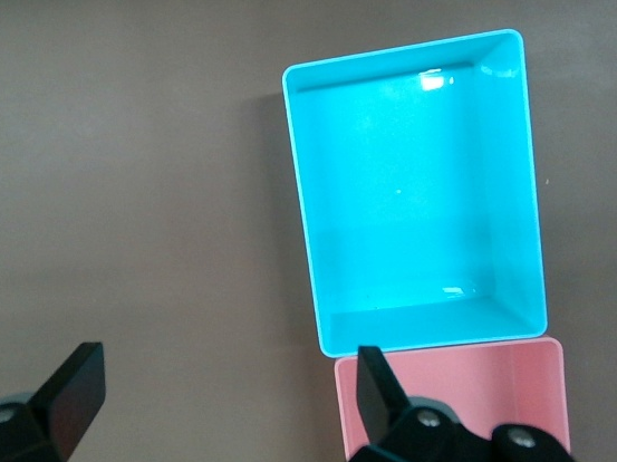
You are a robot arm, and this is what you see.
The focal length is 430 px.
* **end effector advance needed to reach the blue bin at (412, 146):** 39.1 cm
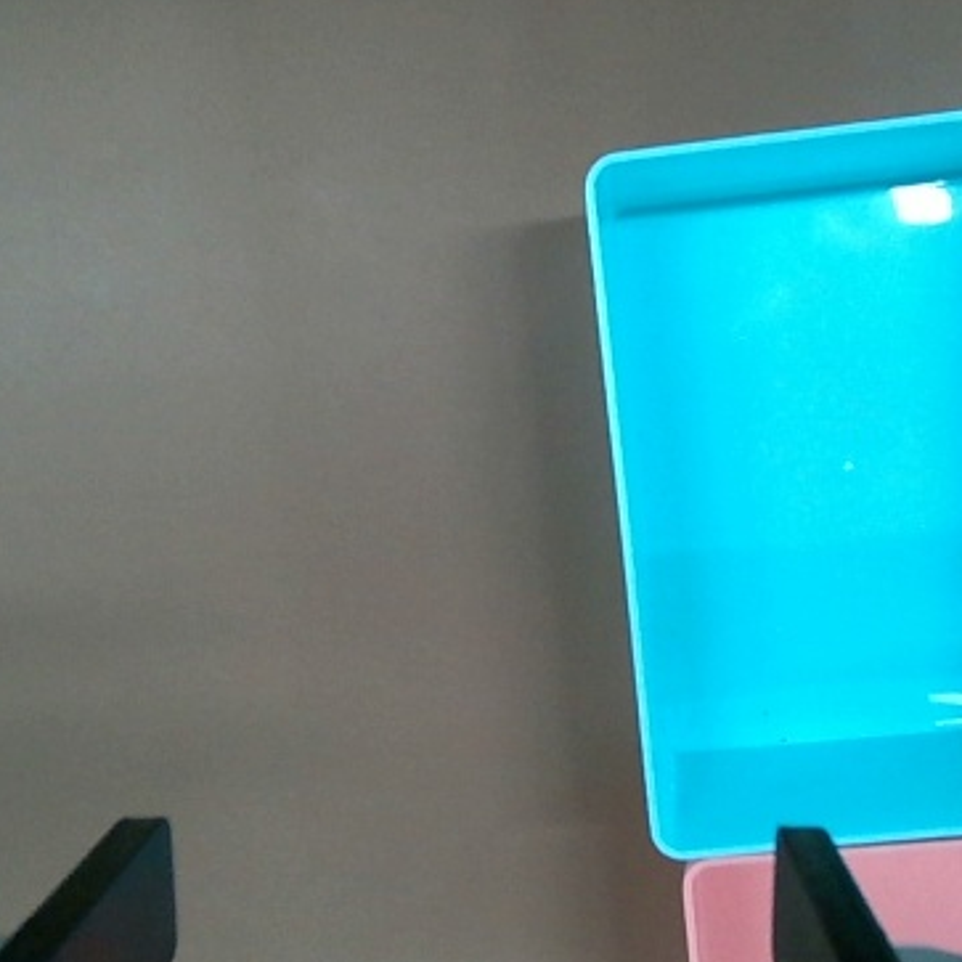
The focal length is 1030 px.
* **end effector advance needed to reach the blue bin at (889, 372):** 38.8 cm
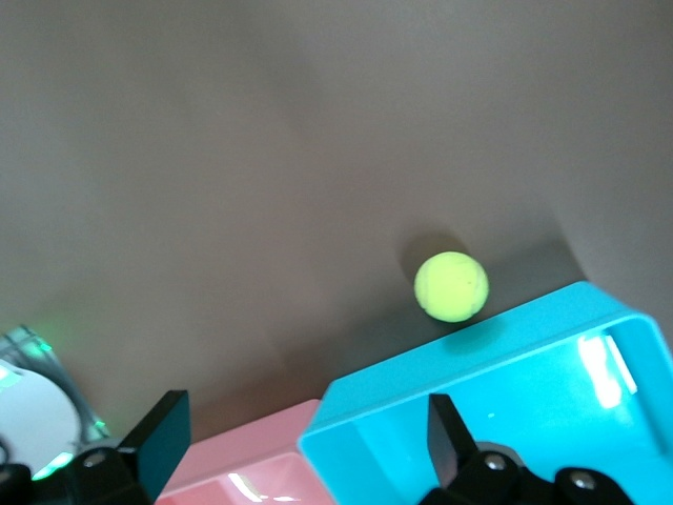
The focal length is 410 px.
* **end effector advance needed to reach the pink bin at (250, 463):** 24.5 cm
